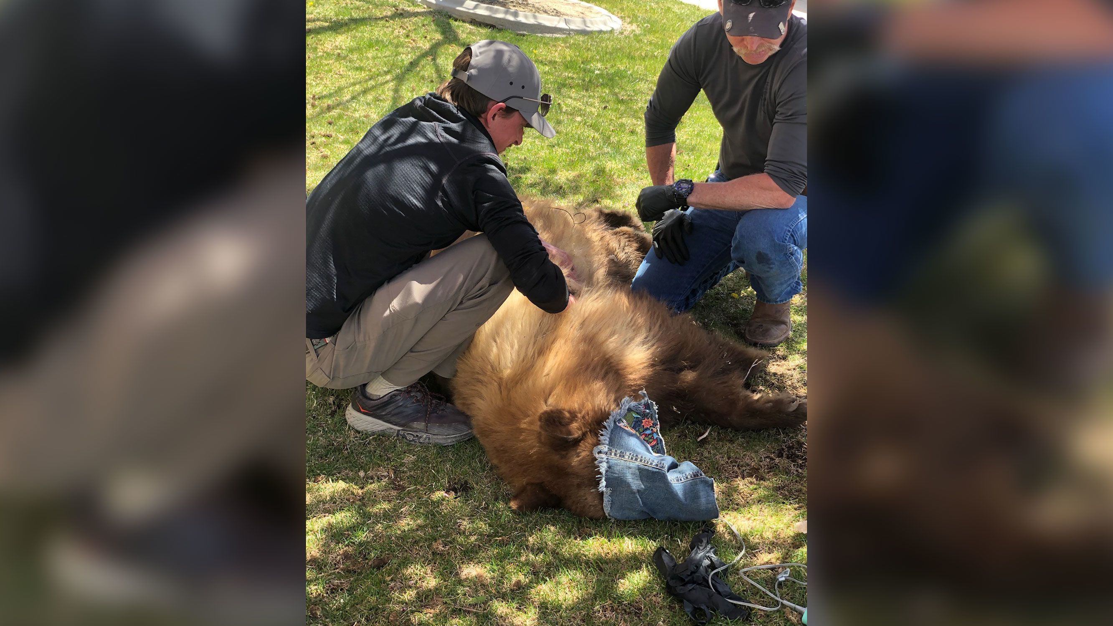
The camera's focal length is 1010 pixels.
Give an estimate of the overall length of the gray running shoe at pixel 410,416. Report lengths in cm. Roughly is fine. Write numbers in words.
Twenty-eight centimetres.
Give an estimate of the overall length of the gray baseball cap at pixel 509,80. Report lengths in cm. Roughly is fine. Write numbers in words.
Twenty-five centimetres.
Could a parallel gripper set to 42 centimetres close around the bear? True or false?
False.
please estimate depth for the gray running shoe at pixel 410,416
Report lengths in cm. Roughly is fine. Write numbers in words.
Two hundred twenty-four centimetres.
